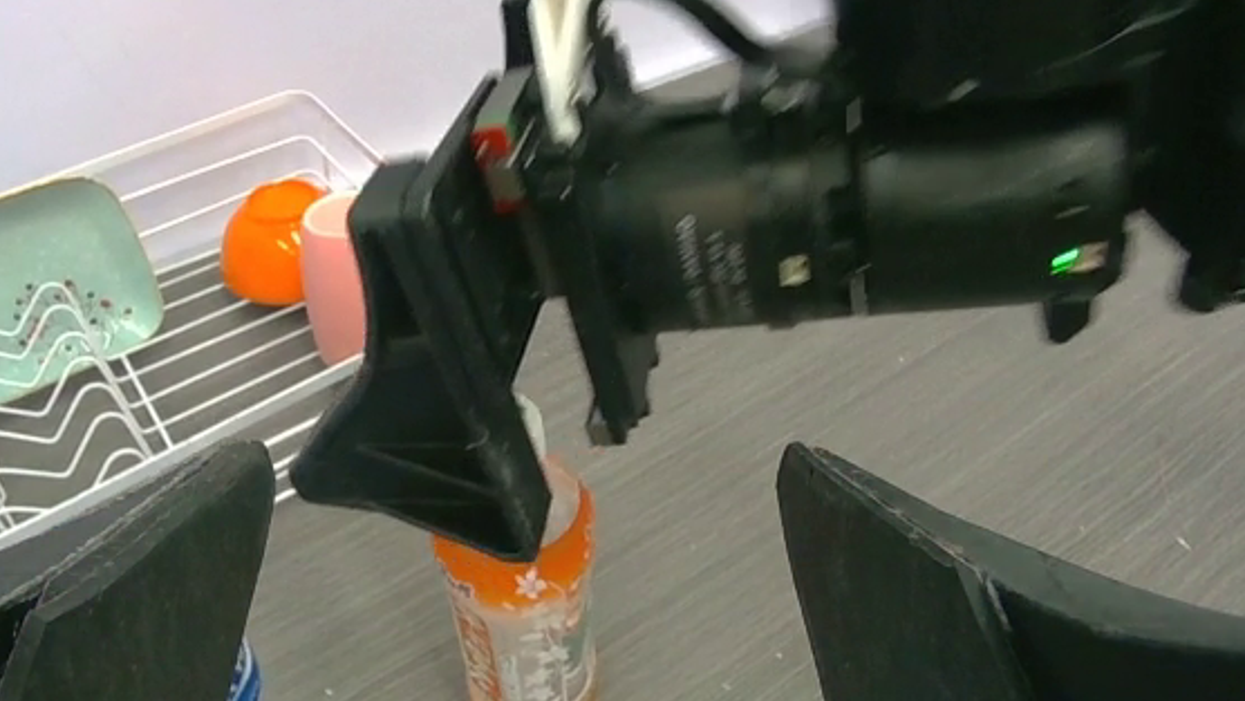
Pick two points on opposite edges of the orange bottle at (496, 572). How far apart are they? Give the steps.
Actual size ~ 5.8 cm
Opposite edges: (444, 573), (592, 571)
Size in pixels = sqrt((592 - 444)**2 + (573 - 571)**2) = 148 px
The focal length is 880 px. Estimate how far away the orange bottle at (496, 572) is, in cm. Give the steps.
Distance from the camera = focal length * actual size / size in pixels = 880 * 5.8 / 148 = 34.5 cm
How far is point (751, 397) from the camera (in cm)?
59.7
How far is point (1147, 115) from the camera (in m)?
0.17
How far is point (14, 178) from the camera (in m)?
0.66
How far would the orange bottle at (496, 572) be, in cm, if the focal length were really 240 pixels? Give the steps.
Distance from the camera = focal length * actual size / size in pixels = 240 * 5.8 / 148 = 9.4 cm
